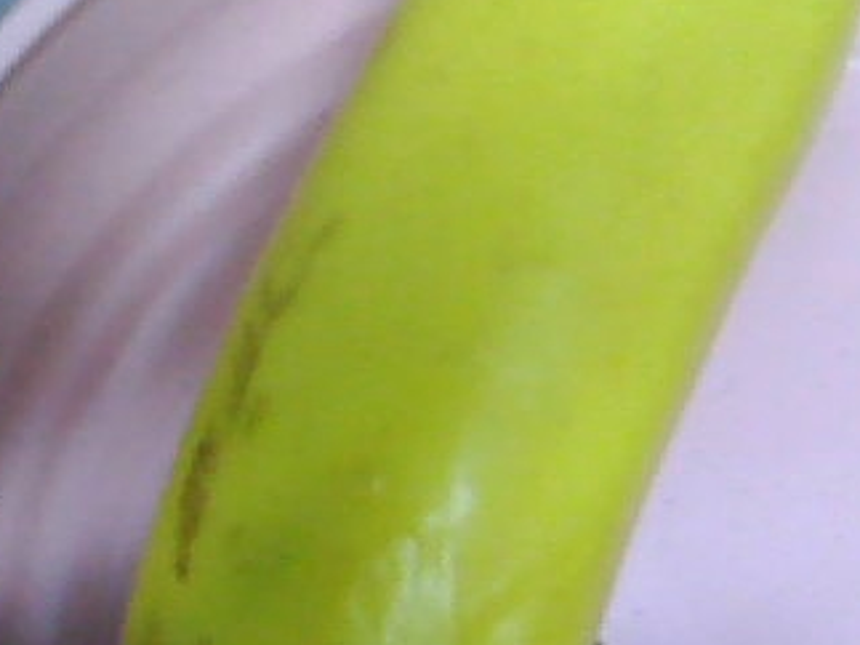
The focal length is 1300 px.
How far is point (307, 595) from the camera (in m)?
0.097
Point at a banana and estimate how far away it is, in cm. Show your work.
Position in the image: (493, 281)
Edges: (176, 468), (605, 596)
Size in pixels = √((605 − 176)² + (596 − 468)²) = 448 px
Real size ≈ 3.7 cm
Distance from the camera = focal length × real size / size in pixels = 1300 × 3.7 / 448 = 10.7 cm
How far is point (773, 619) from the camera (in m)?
0.147
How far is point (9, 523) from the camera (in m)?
0.136
